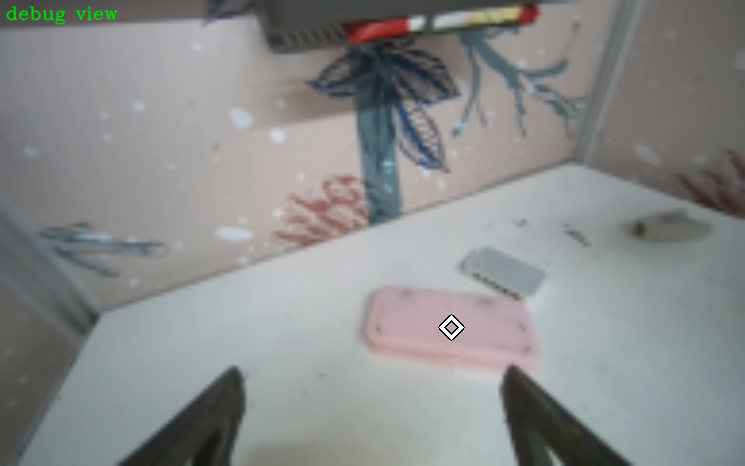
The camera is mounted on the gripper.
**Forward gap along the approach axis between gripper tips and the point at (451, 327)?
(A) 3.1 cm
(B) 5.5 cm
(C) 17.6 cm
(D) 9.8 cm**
C

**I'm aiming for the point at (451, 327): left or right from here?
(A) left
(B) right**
B

